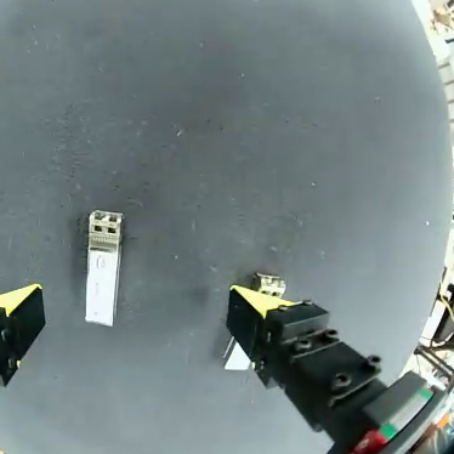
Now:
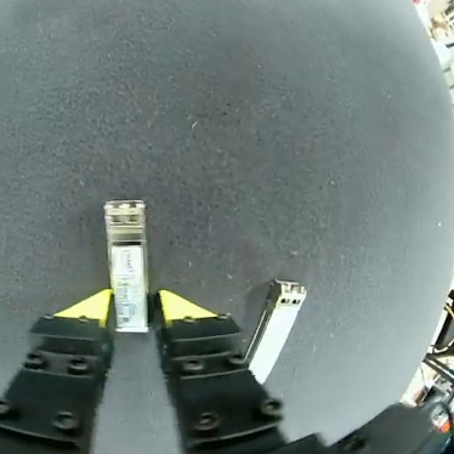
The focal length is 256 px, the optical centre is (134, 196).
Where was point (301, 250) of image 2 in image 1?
[281, 246]
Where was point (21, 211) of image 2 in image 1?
[24, 213]
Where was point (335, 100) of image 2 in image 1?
[319, 104]
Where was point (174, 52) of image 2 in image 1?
[162, 63]
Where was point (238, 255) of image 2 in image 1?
[220, 251]
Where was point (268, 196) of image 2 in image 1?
[249, 197]
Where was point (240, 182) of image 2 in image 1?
[222, 185]
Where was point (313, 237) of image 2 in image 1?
[292, 235]
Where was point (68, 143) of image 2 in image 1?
[65, 151]
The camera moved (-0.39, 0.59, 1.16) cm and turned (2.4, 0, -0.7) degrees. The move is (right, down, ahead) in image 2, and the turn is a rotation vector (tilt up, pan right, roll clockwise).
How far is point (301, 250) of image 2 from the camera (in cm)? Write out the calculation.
Match in image 1: (281, 246)
Lens distortion: too large to triangulate
Depth by eye ≈ 9.4 cm
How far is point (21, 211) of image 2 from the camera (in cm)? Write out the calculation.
Match in image 1: (24, 213)
Lens distortion: too large to triangulate
Depth by eye ≈ 10.6 cm
